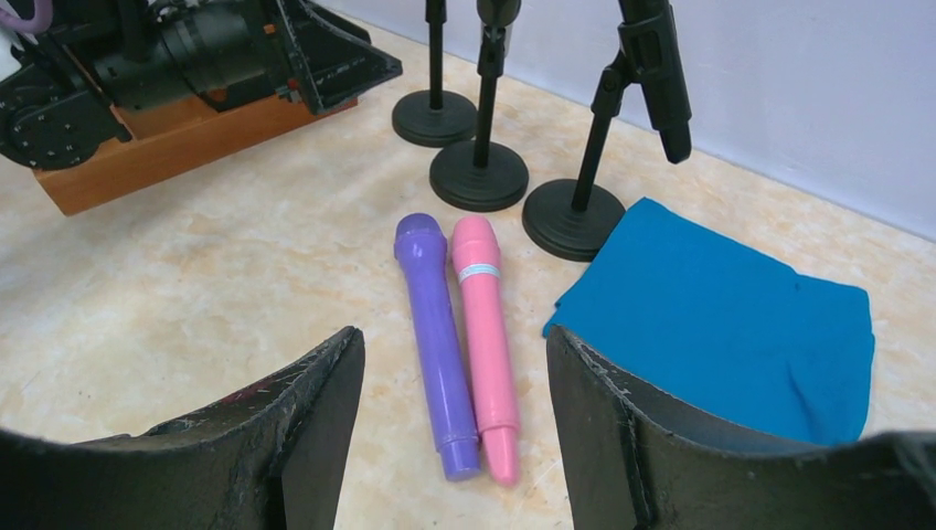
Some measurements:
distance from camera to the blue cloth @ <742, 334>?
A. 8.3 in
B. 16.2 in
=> B.
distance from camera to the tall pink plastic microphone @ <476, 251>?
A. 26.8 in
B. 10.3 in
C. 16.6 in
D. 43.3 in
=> C.
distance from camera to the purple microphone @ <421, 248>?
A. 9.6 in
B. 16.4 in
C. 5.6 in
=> B.
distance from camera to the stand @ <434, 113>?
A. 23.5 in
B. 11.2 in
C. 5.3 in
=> A.
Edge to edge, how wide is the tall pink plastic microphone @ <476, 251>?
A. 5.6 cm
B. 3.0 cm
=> B.
